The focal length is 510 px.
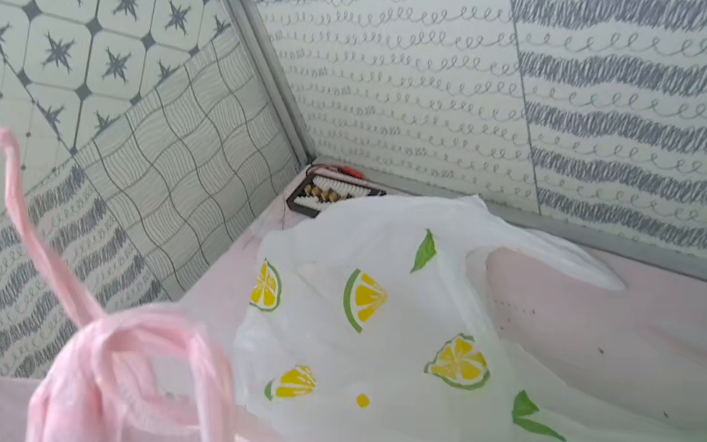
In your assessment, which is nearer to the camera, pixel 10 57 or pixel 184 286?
pixel 10 57

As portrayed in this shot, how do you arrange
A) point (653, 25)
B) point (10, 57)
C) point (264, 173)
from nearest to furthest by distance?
point (653, 25) < point (10, 57) < point (264, 173)

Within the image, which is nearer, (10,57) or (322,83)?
(10,57)

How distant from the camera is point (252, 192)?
0.867 m

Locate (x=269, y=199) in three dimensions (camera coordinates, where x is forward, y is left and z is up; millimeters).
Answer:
(905, 155, 37)

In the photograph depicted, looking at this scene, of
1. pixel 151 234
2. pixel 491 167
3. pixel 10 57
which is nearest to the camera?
pixel 10 57

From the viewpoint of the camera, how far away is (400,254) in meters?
0.626

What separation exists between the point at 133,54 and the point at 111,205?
202 millimetres

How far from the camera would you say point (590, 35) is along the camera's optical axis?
1.661ft

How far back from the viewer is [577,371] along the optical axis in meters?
0.532

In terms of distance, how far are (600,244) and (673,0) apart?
256mm

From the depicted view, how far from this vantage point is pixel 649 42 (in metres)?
0.484

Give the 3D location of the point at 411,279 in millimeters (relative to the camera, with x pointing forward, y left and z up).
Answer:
(609, -56, -59)

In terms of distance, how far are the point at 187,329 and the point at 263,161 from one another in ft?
2.582

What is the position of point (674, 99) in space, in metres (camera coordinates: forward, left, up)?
(0.507, -0.253, 0.096)

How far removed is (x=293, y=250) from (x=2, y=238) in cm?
37.5

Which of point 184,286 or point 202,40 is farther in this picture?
point 184,286

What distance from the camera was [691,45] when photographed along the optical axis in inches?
18.51

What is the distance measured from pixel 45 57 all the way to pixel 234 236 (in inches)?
16.28

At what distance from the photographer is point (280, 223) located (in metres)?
0.780

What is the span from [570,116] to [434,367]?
26.8 centimetres

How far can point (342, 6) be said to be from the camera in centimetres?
64.5

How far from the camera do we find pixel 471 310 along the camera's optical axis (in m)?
0.528
